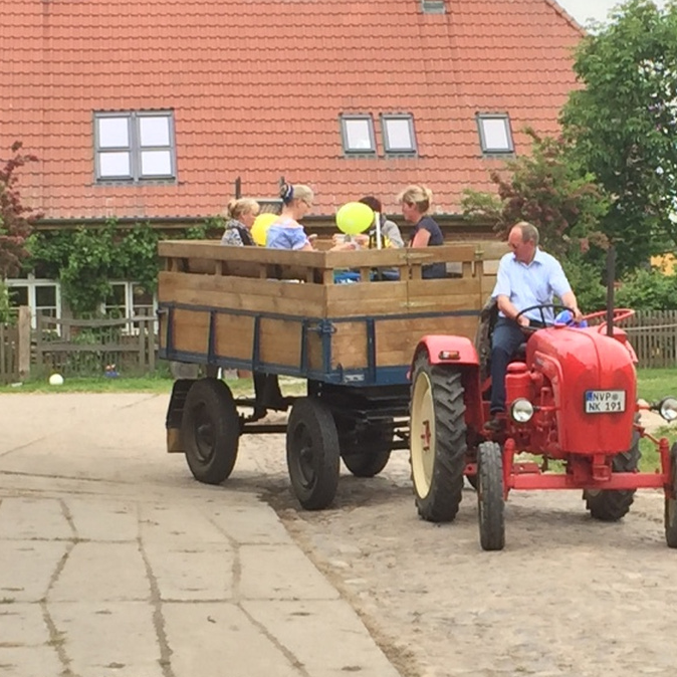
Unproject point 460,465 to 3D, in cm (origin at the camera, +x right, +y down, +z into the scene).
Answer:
(76, 80, 1288)

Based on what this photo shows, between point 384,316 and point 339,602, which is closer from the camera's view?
point 339,602

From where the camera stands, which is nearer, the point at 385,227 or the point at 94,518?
the point at 94,518

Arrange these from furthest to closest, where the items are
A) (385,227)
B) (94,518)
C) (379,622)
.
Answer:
(385,227) > (94,518) > (379,622)

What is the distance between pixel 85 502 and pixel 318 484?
65.3 inches

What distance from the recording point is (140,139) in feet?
137

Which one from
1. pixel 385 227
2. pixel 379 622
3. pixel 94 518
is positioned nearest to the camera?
pixel 379 622

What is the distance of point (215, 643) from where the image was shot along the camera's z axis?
29.8 ft

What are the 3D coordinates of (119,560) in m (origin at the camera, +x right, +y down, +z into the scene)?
(-1.23, 1.25, 11.57)

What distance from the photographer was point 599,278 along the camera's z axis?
3683 centimetres

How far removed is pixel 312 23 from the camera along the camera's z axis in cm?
4503

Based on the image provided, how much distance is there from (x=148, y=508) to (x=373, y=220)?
3079 millimetres

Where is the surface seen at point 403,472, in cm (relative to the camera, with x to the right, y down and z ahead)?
(56, 116, 1786)

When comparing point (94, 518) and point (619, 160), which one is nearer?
point (94, 518)

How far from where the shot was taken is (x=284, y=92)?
142 feet

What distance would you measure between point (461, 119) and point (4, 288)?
12.3m

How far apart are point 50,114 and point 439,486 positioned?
30468mm

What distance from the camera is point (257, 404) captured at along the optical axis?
17.0m

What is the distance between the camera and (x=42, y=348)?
3439 cm

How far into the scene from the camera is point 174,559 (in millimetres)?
11706

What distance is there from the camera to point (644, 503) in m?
14.7

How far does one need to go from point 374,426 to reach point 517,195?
2316 centimetres

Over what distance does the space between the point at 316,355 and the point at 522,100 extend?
29556 mm
